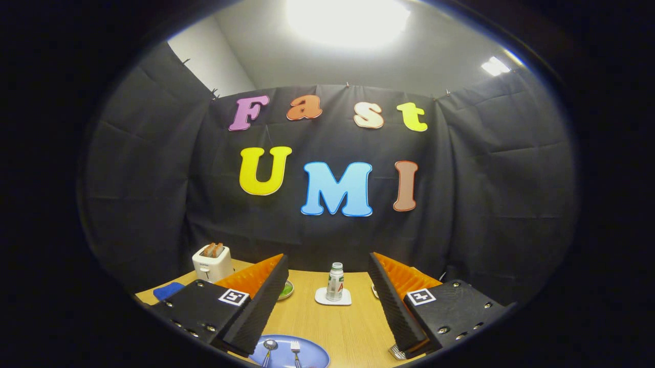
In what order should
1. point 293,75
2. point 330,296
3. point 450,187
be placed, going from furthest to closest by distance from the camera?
point 293,75
point 450,187
point 330,296

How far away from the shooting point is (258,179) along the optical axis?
30.22 inches

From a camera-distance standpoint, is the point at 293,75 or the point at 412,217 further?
the point at 293,75

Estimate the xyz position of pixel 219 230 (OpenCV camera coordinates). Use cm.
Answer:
(-63.1, 28.9, 73.2)

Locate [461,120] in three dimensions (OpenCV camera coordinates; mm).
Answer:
(757, -440, 652)

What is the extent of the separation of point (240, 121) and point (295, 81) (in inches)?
48.73

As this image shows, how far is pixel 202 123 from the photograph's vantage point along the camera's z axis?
0.762 meters

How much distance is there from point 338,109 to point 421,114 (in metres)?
0.510

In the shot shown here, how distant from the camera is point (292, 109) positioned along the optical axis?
79.9cm

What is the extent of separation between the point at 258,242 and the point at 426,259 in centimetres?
91.2

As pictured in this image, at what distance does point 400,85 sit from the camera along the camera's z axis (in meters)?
1.416

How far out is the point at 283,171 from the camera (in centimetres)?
76.7

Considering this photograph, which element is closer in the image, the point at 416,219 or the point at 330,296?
the point at 330,296

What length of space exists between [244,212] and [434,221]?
3.224 ft

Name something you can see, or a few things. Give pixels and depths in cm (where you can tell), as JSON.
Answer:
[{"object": "white coaster", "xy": [345, 300], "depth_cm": 47.0}, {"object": "wooden desk", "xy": [353, 327]}]

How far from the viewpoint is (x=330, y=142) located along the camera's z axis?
78.3 cm

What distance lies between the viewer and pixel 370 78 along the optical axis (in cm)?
139.9

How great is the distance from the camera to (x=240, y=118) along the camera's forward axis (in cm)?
79.7
